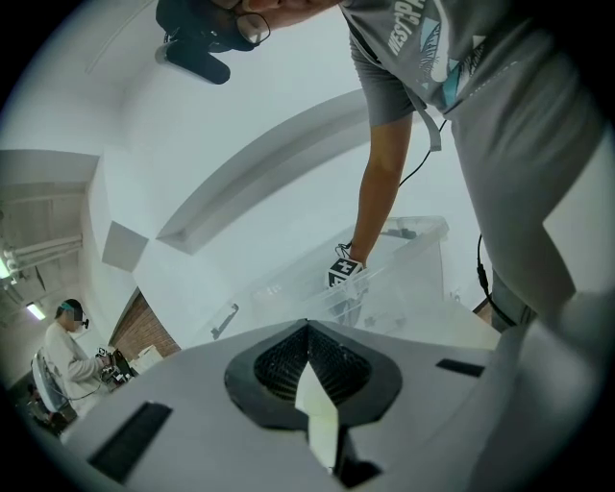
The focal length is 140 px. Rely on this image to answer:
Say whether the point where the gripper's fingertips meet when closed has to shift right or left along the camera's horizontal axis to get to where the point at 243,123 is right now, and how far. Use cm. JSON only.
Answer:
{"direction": "left", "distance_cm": 22.7}

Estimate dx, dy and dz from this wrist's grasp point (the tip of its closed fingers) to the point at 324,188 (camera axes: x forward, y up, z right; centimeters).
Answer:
(47.0, 30.0, 6.2)

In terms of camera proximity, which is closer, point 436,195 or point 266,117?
point 266,117

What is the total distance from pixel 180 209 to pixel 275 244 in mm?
436

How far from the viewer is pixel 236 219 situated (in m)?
0.619

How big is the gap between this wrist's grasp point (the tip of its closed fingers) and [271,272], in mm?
586

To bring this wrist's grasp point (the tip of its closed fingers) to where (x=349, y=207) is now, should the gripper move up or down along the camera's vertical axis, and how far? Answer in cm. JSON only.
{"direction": "up", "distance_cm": 22.6}

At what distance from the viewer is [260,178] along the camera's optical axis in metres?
0.575

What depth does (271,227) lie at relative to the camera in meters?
0.623

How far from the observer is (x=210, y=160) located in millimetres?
417

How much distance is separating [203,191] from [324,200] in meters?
0.496

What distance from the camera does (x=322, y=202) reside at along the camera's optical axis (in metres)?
0.593

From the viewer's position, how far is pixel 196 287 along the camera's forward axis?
0.631 meters

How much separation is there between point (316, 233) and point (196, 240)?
616mm

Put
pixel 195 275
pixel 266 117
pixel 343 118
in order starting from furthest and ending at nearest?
pixel 195 275 > pixel 343 118 > pixel 266 117

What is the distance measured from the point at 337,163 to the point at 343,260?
432 millimetres

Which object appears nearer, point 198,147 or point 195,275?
point 198,147

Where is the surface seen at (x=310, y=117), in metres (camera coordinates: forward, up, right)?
(0.417, 0.466, 0.012)

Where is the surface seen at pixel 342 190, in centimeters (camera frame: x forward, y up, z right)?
(57.7, 23.9, 14.7)

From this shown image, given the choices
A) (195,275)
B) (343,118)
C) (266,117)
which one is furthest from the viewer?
(195,275)

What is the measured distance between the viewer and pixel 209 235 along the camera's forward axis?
0.639 metres

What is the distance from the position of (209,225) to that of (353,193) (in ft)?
2.232

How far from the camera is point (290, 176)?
573mm

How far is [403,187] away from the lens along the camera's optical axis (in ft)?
1.809

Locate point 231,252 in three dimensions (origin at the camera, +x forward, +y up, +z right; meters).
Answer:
(0.652, -0.023, -0.368)

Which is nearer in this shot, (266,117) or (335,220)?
(266,117)

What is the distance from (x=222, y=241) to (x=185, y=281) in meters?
0.264
